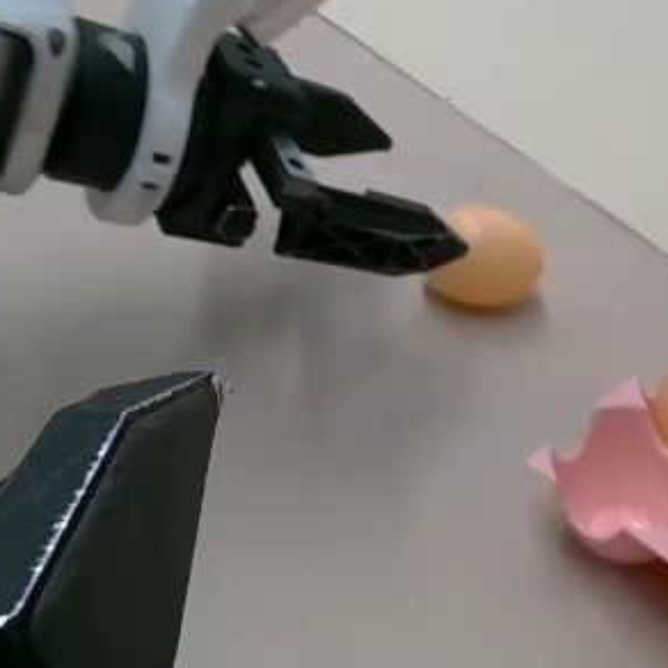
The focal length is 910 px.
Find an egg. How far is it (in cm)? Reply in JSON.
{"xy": [486, 257], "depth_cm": 34.7}
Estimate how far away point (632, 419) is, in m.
0.284
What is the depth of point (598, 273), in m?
0.400
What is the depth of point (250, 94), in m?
0.281
